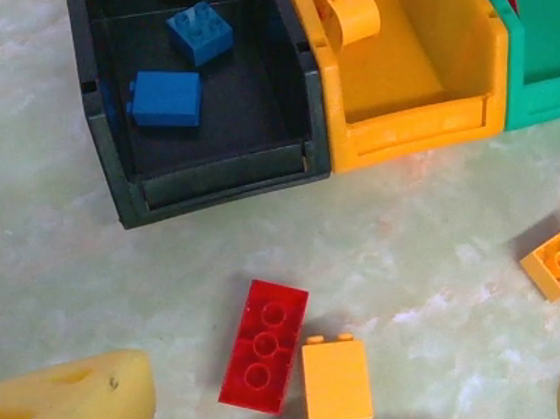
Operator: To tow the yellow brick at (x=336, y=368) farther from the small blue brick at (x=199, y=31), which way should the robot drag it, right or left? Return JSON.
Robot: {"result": "right"}
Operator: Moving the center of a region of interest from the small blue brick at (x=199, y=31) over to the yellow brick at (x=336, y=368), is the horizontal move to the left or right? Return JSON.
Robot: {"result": "right"}
